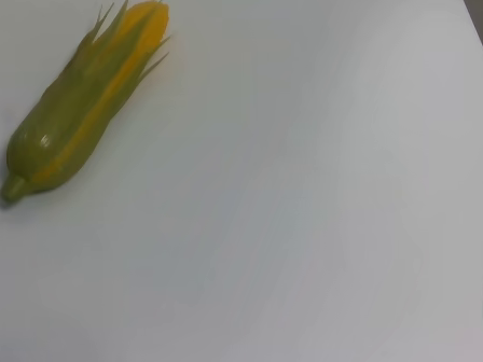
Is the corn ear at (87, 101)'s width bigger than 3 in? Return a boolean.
false
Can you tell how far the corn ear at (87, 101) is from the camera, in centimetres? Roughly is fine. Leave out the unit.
45
